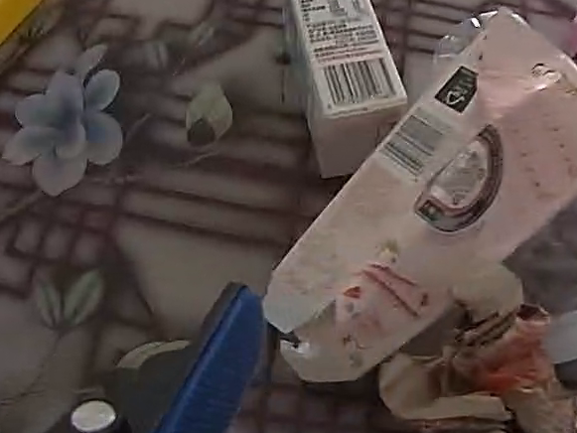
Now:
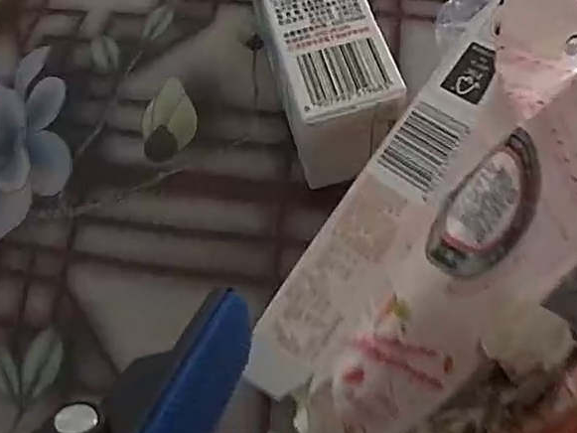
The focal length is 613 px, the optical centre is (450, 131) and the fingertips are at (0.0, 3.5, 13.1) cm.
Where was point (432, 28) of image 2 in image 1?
[431, 57]
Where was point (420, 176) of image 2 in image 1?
[412, 163]
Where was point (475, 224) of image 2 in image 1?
[452, 191]
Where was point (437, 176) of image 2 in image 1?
[426, 164]
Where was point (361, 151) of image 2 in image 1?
[368, 145]
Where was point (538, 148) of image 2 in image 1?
[504, 142]
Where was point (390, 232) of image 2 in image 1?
[385, 203]
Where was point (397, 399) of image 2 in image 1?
[384, 321]
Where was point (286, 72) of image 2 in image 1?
[313, 78]
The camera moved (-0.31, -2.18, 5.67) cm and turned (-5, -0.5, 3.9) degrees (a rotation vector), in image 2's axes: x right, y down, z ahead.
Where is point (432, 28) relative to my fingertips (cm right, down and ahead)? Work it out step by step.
Same point in image 1: (431, 57)
Lens distortion: too large to triangulate
Depth by eye ≈ 29.7 cm
Right of the camera = (x − centre x) × depth ÷ focal length = (432 − 450) × 29.7 ÷ 613 = -0.9 cm
Down from the camera = (y − centre y) × depth ÷ focal length = (28 − 131) × 29.7 ÷ 613 = -5.0 cm
From the fingertips = (right, down, depth) − fingertips = (-0.9, -5.0, 29.7) − (0.0, 3.5, 13.1) = (-0.9, -8.5, 16.6) cm
Between the fingers? no
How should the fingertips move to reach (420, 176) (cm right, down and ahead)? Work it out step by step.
Same point in image 1: (412, 163)
Lens distortion: small
Without the rotation = (412, 163) rotated by (5, 0.5, -3.9) degrees = (418, 112)
Disparity in y = 112 − 176 = -64 px
Pixels from centre = 112 − 131 = -19 px
Depth = (focal length × move down − pixels from centre × move ahead) ÷ disparity = (613 × (-2.18) − (-19) × 5.67) ÷ (-64) = (-1336.34 − (-107.73)) ÷ (-64) = -1228.61 ÷ (-64) = 19.2 cm
Right of the camera = (x − centre x) × depth ÷ focal length = (420 − 450) × 19.2 ÷ 613 = -0.9 cm
Down from the camera = (y − centre y) × depth ÷ focal length = (176 − 131) × 19.2 ÷ 613 = 1.4 cm
From the fingertips = (right, down, depth) − fingertips = (-0.9, 1.4, 19.2) − (0.0, 3.5, 13.1) = (-0.9, -2.1, 6.1) cm
Between the fingers? no
